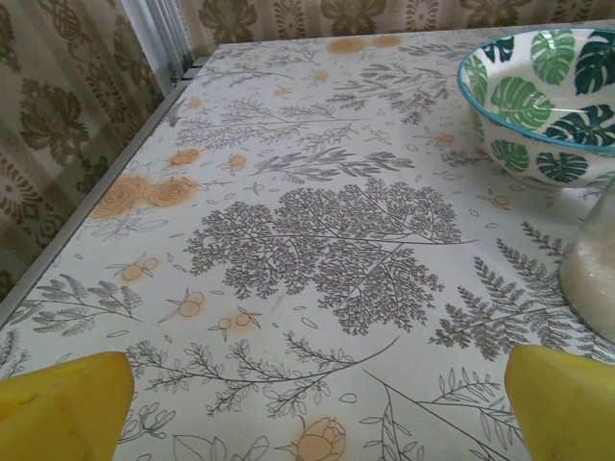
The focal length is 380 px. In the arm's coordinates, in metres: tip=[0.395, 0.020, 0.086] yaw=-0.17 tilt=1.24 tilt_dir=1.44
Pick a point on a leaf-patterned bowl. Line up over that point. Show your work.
Leaf-patterned bowl: pixel (538, 105)
Going straight down, the gripper lands at: (338, 447)
Error right in the picture: about 0.141 m
Error up in the picture: about 0.183 m
Picture right, in the arm's axes = (cos(yaw), sin(yaw)) = (cos(-0.17), sin(-0.17)) = (0.986, -0.169)
Picture up, in the arm's axes = (-sin(yaw), cos(yaw)) = (0.169, 0.986)
Move = error right * picture right + error up * picture up = 0.141 * (0.986, -0.169) + 0.183 * (0.169, 0.986) = (0.170, 0.157) m
Goal = tip + move = (0.395, 0.020) + (0.170, 0.157) = (0.565, 0.177) m
Distance to move = sqrt(0.170^2 + 0.157^2) = 0.231 m
Lined up to begin with (within 0.02 m)? 0.231 >= 0.02, so no
